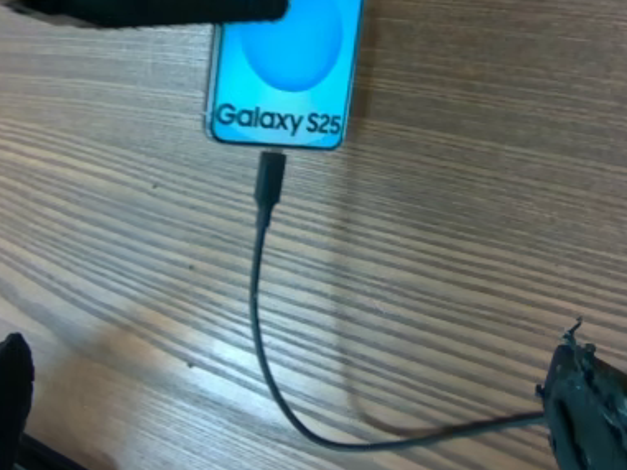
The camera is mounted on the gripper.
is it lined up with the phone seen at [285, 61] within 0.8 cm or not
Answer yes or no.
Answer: no
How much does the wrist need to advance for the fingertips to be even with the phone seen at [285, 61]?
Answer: approximately 0.161 m
